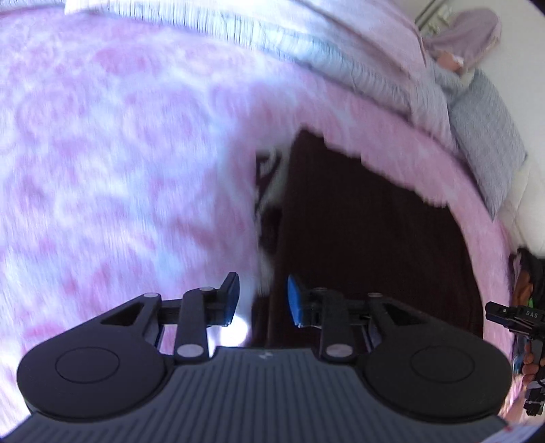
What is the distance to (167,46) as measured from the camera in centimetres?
32.7

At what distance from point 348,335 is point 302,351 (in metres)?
0.016

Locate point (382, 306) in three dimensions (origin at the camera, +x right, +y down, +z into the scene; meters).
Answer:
(0.044, 0.033, 0.083)

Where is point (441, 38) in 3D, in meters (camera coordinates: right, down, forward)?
(1.171, -1.182, 1.047)

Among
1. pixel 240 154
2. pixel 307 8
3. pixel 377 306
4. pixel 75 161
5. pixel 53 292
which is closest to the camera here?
pixel 377 306

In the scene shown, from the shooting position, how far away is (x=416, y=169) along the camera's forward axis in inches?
18.60

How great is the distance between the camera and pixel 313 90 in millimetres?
430

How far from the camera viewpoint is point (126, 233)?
188 mm

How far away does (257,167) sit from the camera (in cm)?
27.8

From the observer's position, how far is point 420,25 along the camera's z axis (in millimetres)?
1218

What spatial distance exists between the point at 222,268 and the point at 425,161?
557 millimetres

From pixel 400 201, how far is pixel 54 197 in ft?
1.394

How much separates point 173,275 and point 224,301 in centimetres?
10.5

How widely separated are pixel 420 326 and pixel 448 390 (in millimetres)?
28

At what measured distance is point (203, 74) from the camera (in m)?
0.327

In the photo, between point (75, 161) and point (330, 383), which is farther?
point (75, 161)

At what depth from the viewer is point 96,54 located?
26.4cm

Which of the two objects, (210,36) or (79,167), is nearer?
(79,167)

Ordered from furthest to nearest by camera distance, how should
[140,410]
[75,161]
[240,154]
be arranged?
[240,154] → [75,161] → [140,410]

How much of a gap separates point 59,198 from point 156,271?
4.52 inches

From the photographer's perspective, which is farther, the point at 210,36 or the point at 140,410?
the point at 210,36

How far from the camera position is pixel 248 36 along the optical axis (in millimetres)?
391

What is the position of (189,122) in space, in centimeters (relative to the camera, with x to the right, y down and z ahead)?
(-8.8, -11.1, 27.4)
